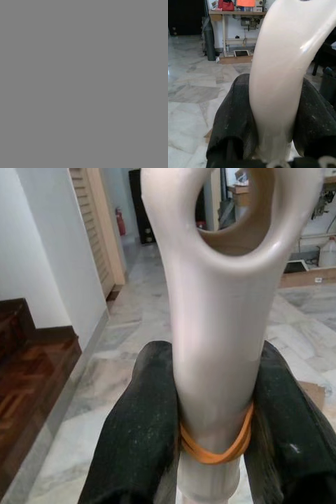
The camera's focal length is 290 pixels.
- camera-to-pixel (x=183, y=370) distance: 6.4 cm
- depth reading for pixel (x=163, y=402): 6.2 cm
- camera range to pixel (x=8, y=438): 91.4 cm
- distance camera to pixel (x=49, y=478): 96.3 cm
- viewer distance to pixel (x=38, y=460): 100.1 cm
- estimated 3D distance, pixel (x=3, y=483) to pixel (x=49, y=478): 14.6 cm
- true distance pixel (x=38, y=460) to pixel (x=8, y=438): 14.9 cm
